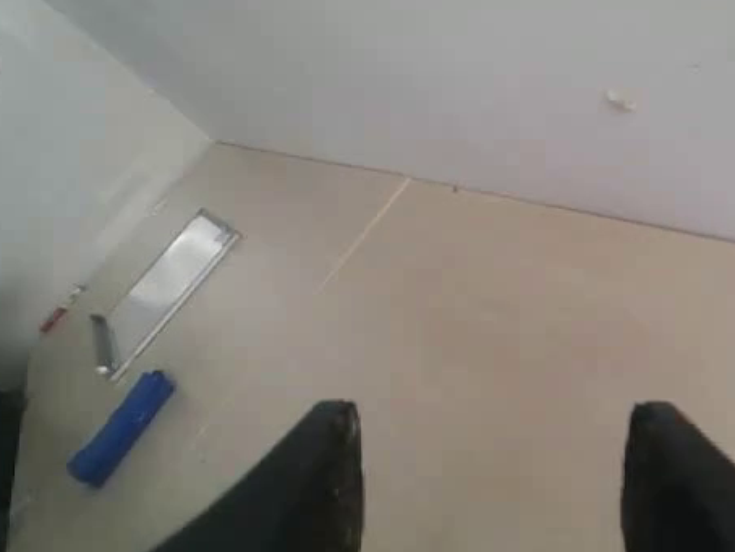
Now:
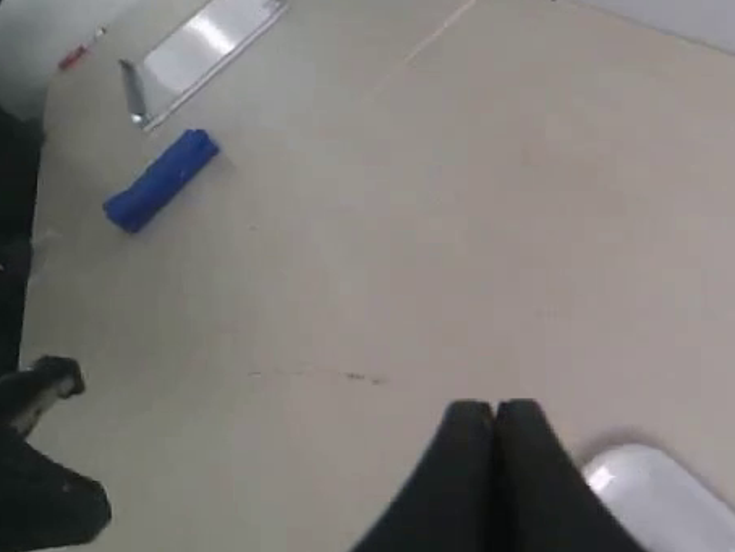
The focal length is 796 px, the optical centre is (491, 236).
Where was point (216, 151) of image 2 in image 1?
[172, 389]
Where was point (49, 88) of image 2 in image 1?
[31, 354]
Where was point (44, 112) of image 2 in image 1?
[27, 379]
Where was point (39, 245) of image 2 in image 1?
[17, 514]
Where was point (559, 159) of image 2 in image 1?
[465, 340]
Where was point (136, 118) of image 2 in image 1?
[103, 370]
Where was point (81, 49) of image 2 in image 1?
[61, 310]
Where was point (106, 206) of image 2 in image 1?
[70, 464]
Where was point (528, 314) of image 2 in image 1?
[443, 504]
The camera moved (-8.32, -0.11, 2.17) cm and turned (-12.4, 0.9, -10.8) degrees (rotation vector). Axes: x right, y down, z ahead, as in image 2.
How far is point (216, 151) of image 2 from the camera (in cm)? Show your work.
In image 1: (172, 389)
Lens distortion: small
Corrected for the turn = (172, 389) rotated by (12.4, -0.9, 10.8) degrees = (154, 153)
Shift in x = 154 - 216 = -62 px
Pixels from centre = 154 - 491 = -337 px
Depth = (focal length · move right - pixels from centre · move ahead) / shift = (796 · (-8.32) - (-337) · 2.17) / (-62) = (-6622.72 - (-731.29)) / (-62) = -5891.43 / (-62) = 95.0 cm
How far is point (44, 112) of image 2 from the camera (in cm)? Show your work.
In image 1: (27, 379)
Lens distortion: small
Corrected for the turn = (27, 379) rotated by (12.4, -0.9, 10.8) degrees = (9, 116)
Shift in x = 9 - 44 = -35 px
Pixels from centre = 9 - 491 = -482 px
Depth = (focal length · move right - pixels from centre · move ahead) / shift = (796 · (-8.32) - (-482) · 2.17) / (-35) = (-6622.72 - (-1045.94)) / (-35) = -5576.78 / (-35) = 159.3 cm
